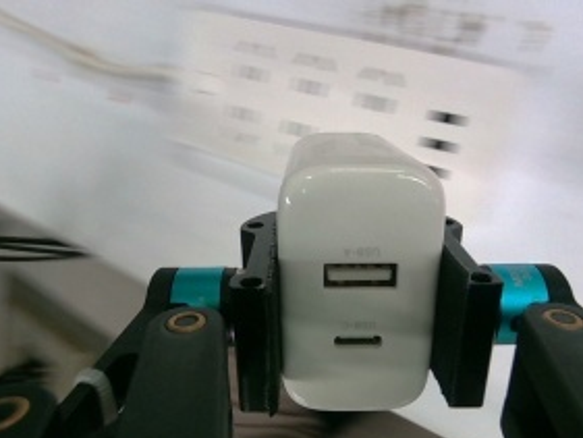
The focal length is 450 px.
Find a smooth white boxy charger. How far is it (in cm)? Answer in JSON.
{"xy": [359, 219], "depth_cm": 8.9}
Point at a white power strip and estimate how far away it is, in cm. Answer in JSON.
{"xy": [283, 81], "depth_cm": 27.0}
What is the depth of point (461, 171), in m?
0.23
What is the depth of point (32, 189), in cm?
44.5
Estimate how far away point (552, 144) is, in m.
0.24
